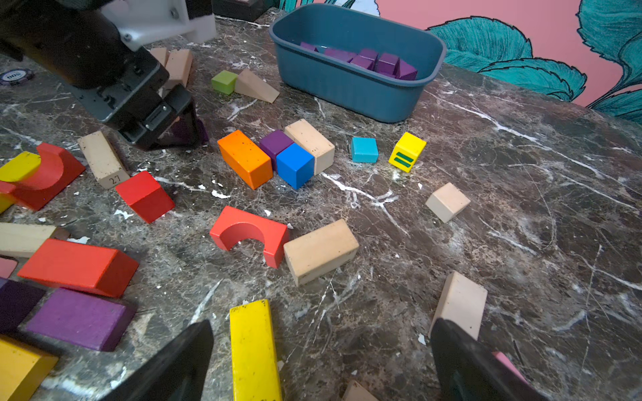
Question: If a detector's box for the purple cube at (77,318) landed squarely on the orange block at (248,160), is the box displaced to the left or right of where it belongs?
Answer: Right.

Question: Project the centers of the purple cube at (77,318) and the orange block at (248,160) onto the image's horizontal axis. Which end of the resulting interval, left or right, comes from the purple cube at (77,318)?
Answer: Left.

